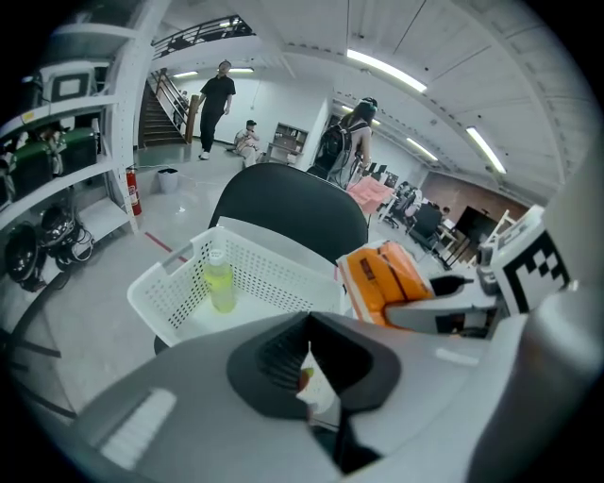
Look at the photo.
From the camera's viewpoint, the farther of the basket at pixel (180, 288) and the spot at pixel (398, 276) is the basket at pixel (180, 288).
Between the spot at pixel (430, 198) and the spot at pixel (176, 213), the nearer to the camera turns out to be the spot at pixel (176, 213).
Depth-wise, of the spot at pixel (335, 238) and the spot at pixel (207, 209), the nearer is the spot at pixel (335, 238).
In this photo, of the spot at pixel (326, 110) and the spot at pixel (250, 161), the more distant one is the spot at pixel (326, 110).
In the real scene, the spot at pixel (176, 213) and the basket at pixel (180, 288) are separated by 138 centimetres, point to point.
